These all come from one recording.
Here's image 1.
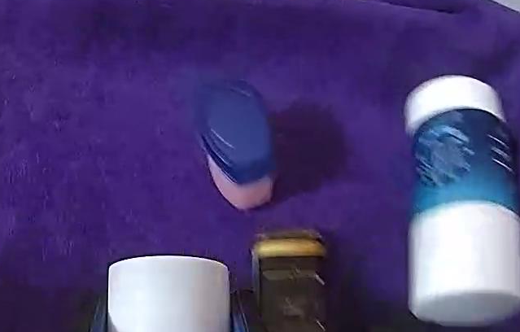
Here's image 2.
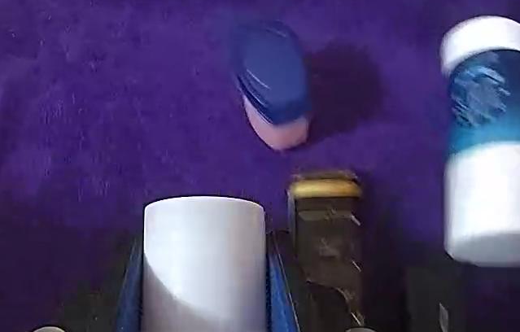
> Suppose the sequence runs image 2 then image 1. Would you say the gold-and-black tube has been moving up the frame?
No
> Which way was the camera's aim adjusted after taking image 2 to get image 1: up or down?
Up
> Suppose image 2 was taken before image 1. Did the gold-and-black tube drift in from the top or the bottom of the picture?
The top
